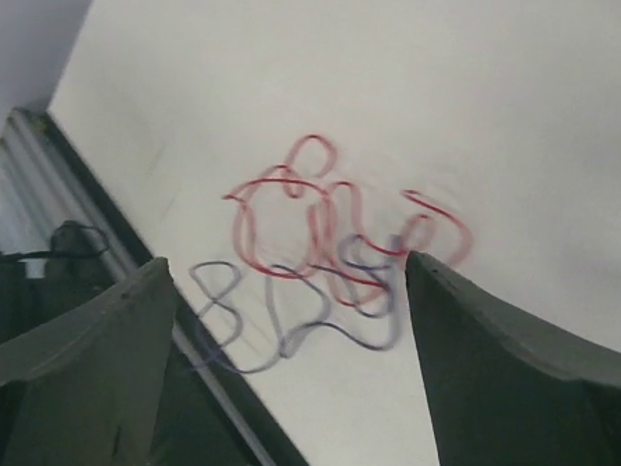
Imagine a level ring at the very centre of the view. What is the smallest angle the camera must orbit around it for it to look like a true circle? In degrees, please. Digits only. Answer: 38
